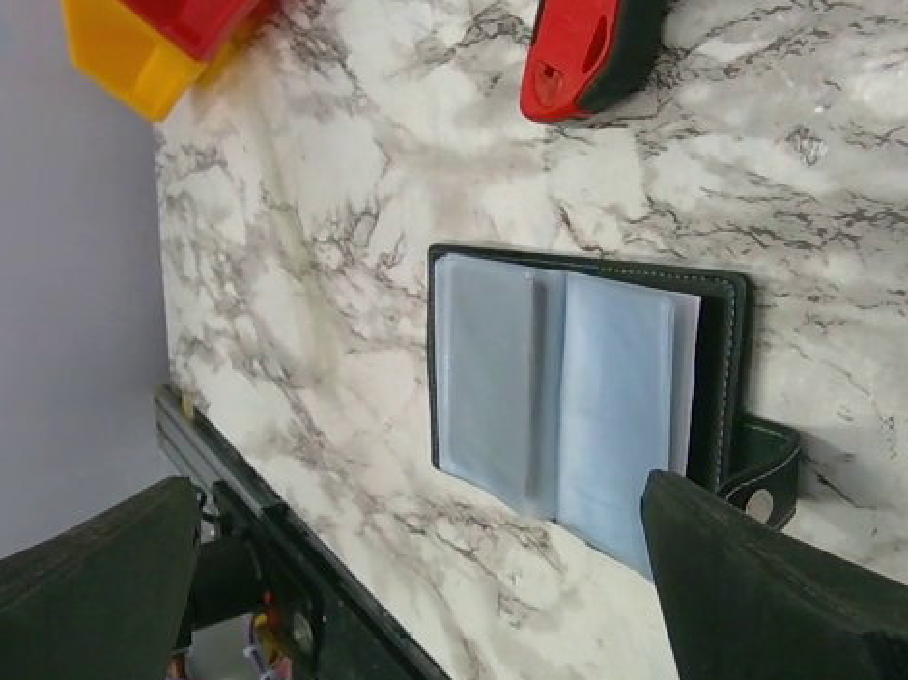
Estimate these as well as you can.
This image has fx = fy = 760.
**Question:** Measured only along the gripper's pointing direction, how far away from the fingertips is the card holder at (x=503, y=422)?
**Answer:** 10.2 centimetres.

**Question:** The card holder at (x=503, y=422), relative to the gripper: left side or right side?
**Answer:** Right.

